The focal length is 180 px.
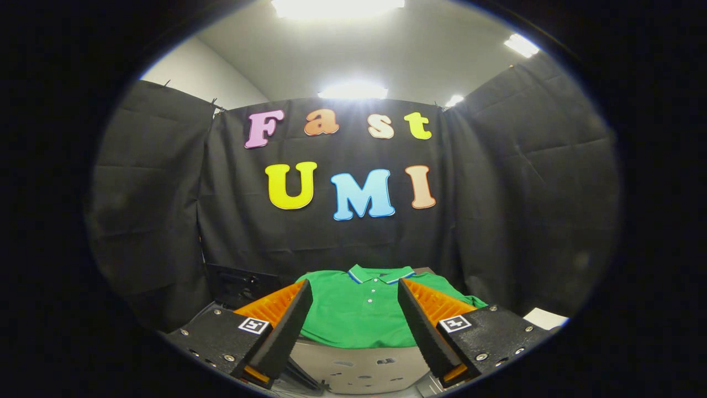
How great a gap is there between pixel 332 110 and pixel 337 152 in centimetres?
38.7

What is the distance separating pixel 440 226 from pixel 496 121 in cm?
79.4

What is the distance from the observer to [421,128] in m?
1.08

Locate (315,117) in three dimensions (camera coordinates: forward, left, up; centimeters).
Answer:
(105.8, 29.3, 68.6)

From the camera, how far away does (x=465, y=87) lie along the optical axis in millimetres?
1908

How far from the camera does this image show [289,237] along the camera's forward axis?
0.98 m

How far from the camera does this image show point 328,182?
3.420 feet

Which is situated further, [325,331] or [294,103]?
[294,103]

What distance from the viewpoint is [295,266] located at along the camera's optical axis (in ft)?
3.14

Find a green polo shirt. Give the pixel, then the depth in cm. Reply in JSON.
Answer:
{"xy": [359, 315], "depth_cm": 27.7}

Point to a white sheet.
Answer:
[545, 318]

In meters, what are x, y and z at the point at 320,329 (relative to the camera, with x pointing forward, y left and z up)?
(0.231, 0.065, -0.237)

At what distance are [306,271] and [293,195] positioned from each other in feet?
1.69

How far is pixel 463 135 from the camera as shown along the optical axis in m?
0.94

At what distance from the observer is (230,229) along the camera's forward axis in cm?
87.3

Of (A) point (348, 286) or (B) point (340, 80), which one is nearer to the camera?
(A) point (348, 286)

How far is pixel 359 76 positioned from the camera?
6.432ft

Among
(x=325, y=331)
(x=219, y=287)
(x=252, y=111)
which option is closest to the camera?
(x=325, y=331)

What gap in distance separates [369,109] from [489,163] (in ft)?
2.84
